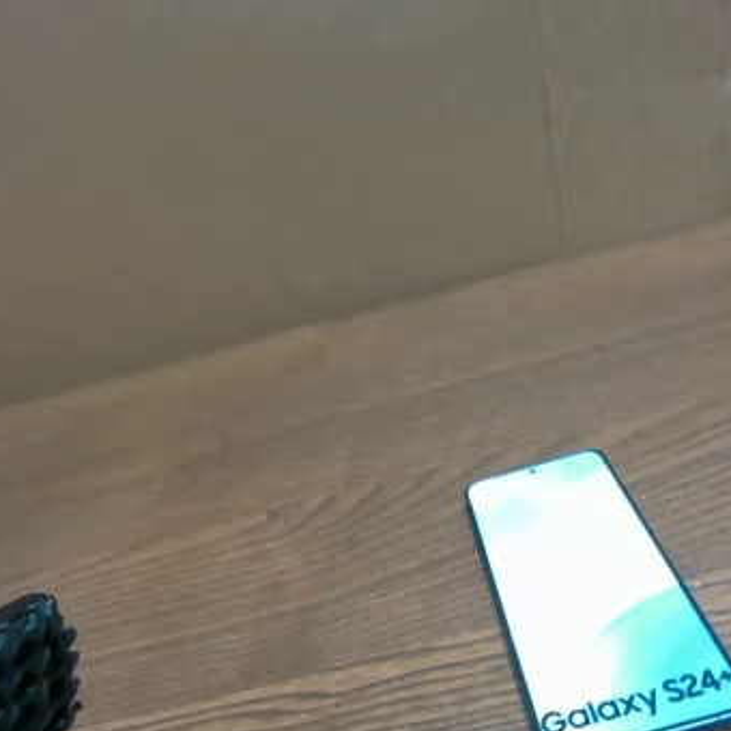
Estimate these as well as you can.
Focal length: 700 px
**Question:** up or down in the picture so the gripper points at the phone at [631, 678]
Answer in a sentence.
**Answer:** To be aimed dead at the phone, I should move in my camera view down.

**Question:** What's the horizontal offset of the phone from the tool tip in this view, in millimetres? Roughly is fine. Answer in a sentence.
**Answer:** I need to move sideways to line up with the phone, and the move is 83 mm to the right.

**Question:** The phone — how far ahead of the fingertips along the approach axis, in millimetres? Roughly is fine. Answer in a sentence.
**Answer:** The phone lies ahead of the gripper tips, along the gripper axis, by 111 mm.

